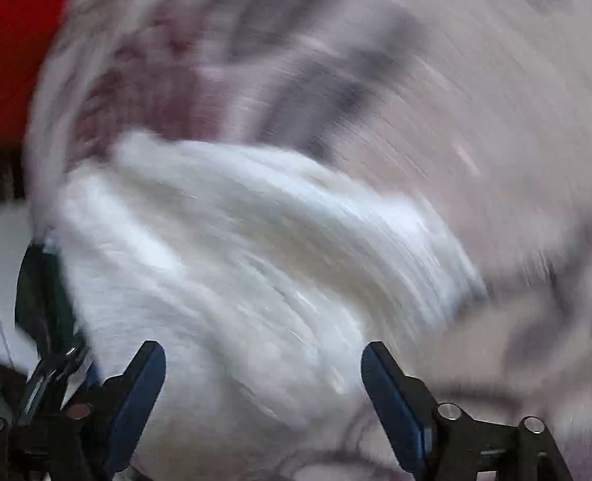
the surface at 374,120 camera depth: 189 millimeters
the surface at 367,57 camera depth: 183 millimeters
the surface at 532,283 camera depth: 145 millimeters
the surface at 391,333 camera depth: 188 millimeters
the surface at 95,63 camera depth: 372 millimeters
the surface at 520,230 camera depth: 149 millimeters
